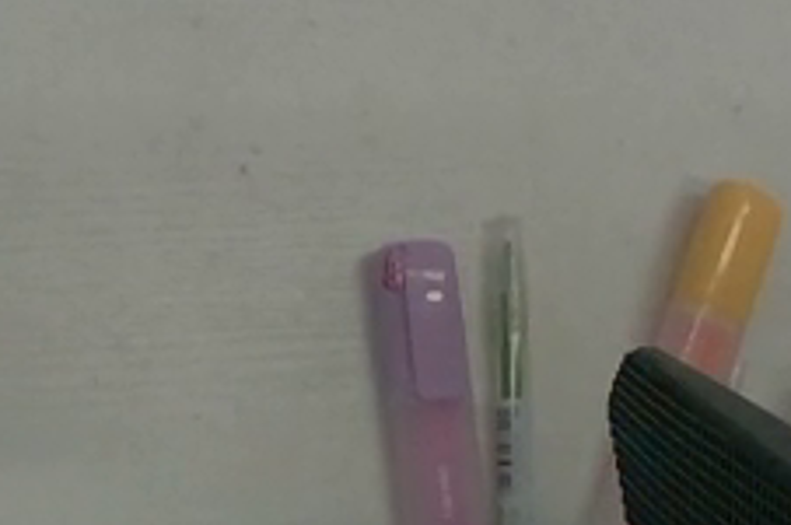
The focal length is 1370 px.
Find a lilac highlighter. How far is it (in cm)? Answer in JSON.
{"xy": [439, 502], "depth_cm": 36.5}
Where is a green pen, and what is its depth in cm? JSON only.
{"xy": [509, 425], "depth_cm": 38.2}
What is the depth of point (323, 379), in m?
0.377
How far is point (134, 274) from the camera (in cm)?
37.0
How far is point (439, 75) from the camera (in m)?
0.405
